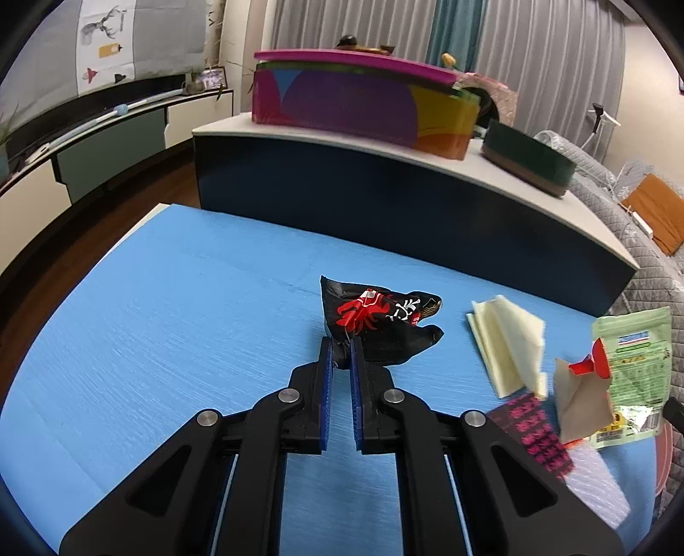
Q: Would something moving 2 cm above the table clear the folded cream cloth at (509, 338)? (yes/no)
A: No.
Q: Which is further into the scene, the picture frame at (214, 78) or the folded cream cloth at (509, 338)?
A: picture frame
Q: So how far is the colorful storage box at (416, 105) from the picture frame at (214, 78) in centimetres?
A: 158.6
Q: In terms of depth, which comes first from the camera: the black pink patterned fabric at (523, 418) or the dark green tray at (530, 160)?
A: black pink patterned fabric
